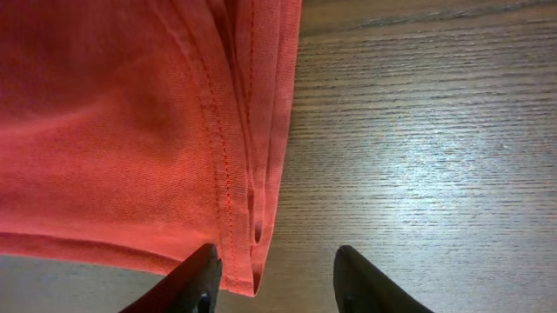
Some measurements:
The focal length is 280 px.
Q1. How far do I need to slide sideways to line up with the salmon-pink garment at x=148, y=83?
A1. left by 0.049 meters

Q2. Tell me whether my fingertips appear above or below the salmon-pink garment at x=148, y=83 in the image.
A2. below

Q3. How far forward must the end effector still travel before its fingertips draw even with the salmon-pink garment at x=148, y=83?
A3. 0.036 meters

